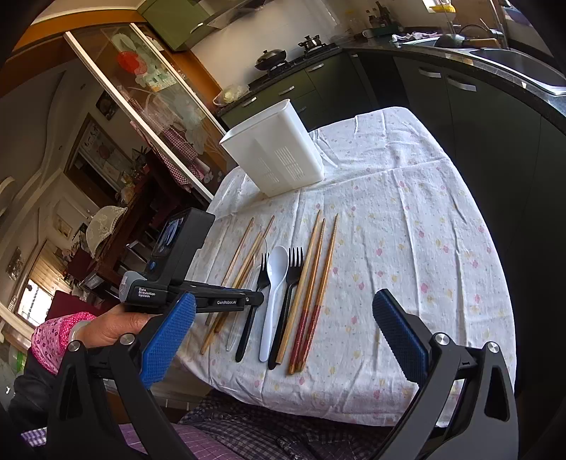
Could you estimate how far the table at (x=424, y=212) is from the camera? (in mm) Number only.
243
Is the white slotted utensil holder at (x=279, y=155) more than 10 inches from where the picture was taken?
Yes.
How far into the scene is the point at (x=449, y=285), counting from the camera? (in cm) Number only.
18
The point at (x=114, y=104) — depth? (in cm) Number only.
189
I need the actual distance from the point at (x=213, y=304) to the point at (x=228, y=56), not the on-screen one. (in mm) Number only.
2490
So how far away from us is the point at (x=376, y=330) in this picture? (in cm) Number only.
20
